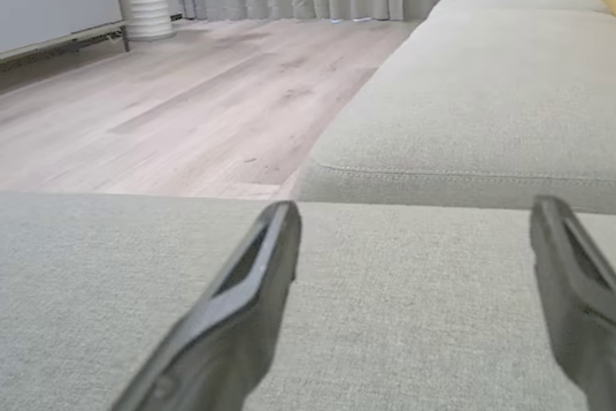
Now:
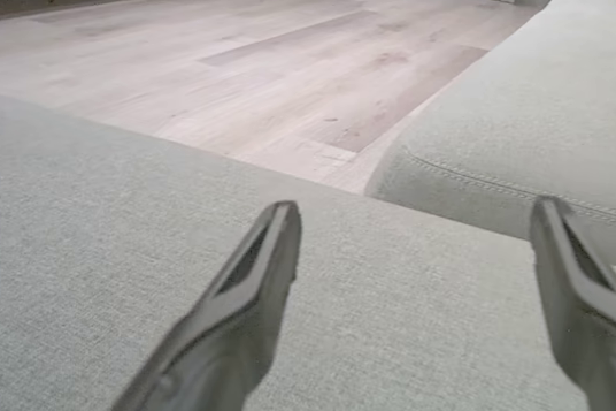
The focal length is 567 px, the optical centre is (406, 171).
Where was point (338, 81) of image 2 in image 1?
[250, 123]
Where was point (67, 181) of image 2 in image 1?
[38, 233]
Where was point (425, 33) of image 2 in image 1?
[325, 64]
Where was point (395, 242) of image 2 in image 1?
[308, 220]
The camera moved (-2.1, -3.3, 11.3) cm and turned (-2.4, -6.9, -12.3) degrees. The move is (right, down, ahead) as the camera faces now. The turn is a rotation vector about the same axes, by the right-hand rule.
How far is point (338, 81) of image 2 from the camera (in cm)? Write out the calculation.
Same point in image 1: (250, 123)
Lens distortion: small
Corrected for the turn = (250, 123) rotated by (2.4, 6.9, 12.3) degrees = (336, 76)
Disparity in y = 76 − 81 = -5 px, too small to triangulate
Depth by eye ≈ 175.3 cm
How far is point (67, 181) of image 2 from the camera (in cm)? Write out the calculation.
Same point in image 1: (38, 233)
Lens distortion: small
Corrected for the turn = (38, 233) rotated by (2.4, 6.9, 12.3) degrees = (126, 139)
Disparity in x = 126 − 67 = 59 px
Pixels from centre = 126 − 406 = -280 px
Depth = (focal length × move right − pixels from centre × move ahead) ÷ disparity = (567 × (-2.1) − (-280) × 11.3) ÷ 59 = (-1190.7 − (-3164)) ÷ 59 = 1973.3 ÷ 59 = 33.4 cm
